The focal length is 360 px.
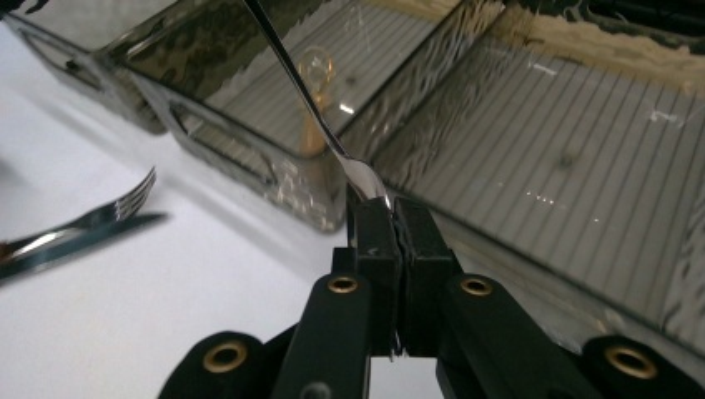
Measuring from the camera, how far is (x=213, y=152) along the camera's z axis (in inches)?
9.18

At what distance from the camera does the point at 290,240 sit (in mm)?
227

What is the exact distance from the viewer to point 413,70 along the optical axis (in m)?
0.21

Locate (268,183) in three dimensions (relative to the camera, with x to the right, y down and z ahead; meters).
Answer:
(-0.050, -0.009, 0.217)

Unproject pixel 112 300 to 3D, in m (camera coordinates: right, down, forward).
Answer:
(-0.144, 0.060, 0.215)

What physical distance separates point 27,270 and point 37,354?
0.183 feet

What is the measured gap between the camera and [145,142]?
0.28m

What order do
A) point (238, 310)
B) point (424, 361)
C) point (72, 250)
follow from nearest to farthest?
point (424, 361)
point (238, 310)
point (72, 250)

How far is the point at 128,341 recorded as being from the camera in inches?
7.89

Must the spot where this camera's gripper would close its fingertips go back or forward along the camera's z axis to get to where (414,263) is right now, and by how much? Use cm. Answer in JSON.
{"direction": "back", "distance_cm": 3.8}

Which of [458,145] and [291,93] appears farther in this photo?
[291,93]

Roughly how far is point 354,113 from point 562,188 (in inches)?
5.84

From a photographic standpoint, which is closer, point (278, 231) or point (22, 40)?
point (278, 231)

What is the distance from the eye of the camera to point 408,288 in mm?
76

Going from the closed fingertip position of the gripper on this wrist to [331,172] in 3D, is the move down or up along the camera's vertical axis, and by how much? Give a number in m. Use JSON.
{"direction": "up", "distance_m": 0.020}

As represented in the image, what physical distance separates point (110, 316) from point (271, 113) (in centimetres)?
17.7

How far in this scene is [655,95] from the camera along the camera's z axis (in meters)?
0.27

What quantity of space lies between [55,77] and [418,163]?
1.136ft

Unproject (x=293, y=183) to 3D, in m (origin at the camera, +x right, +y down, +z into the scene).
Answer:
(-0.032, -0.009, 0.195)

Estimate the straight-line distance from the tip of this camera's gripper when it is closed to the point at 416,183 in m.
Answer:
0.14

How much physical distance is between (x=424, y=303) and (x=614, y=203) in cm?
21.0

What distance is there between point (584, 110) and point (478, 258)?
0.20m

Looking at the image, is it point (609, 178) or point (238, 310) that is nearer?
point (238, 310)

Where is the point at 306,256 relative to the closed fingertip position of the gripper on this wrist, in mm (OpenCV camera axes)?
(-36, 28, 108)

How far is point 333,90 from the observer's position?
0.30m

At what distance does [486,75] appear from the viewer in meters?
0.26

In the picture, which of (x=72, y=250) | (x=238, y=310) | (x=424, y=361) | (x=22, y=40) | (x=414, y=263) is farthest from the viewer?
(x=22, y=40)
